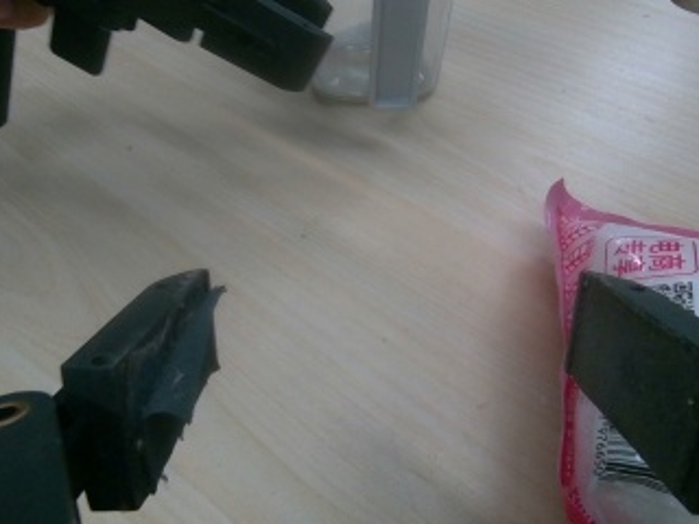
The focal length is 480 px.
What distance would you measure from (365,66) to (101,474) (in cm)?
25.2

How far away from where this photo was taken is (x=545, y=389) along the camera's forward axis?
0.528 feet

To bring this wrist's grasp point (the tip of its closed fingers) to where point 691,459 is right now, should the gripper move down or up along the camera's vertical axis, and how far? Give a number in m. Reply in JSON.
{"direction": "down", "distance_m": 0.022}

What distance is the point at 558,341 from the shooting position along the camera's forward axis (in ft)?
0.566

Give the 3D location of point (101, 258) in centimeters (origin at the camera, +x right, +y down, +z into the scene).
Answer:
(-10.1, -0.1, 19.3)

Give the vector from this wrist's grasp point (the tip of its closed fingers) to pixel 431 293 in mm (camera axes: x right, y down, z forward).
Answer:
(24, 6, 73)

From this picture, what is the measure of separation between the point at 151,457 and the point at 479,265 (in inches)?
6.02

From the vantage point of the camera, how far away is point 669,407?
2.85 inches

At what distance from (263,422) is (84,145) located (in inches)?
6.95

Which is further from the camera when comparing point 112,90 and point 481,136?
point 112,90

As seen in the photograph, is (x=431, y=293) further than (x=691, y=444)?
Yes

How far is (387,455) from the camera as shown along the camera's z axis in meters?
0.147

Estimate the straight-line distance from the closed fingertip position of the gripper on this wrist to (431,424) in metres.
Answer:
0.064

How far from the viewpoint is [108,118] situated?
0.253 m

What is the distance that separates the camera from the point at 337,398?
15.8cm

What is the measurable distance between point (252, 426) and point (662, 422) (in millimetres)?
115

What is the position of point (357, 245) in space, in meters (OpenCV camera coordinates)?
(0.003, -0.007, 0.200)

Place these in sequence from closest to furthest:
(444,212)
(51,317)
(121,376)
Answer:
(121,376), (51,317), (444,212)

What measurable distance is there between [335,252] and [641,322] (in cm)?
13.1

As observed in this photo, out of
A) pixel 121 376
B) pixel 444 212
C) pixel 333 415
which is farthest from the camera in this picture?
pixel 444 212

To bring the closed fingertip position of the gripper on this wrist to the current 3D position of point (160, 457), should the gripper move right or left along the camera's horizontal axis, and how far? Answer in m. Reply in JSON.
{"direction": "left", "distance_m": 0.036}

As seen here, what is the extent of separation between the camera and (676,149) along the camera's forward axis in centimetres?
24.6

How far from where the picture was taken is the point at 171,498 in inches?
5.43

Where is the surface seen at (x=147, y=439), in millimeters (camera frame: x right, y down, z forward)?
(-28, 25, 66)

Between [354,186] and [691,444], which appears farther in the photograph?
[354,186]

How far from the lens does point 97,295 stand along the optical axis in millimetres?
182

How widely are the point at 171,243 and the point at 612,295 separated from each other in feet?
0.550
